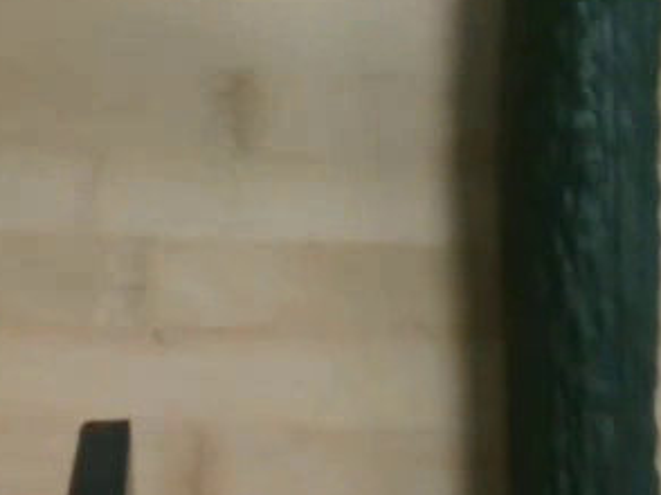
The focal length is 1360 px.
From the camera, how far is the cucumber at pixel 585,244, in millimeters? 326 mm
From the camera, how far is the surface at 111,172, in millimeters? 354 mm
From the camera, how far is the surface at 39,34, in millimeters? 359 mm
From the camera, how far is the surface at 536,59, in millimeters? 336 mm
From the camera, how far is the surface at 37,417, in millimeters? 341 mm
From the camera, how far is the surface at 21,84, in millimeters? 356 mm
